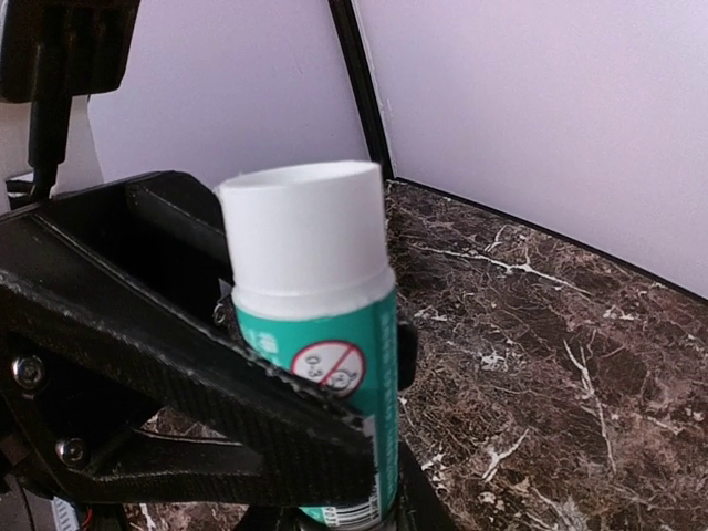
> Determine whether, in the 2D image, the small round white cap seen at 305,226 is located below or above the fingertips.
Above.
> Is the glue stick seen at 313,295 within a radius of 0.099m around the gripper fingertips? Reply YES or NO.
YES.
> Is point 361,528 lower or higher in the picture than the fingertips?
Lower.
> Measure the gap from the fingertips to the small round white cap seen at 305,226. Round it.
Approximately 8cm.
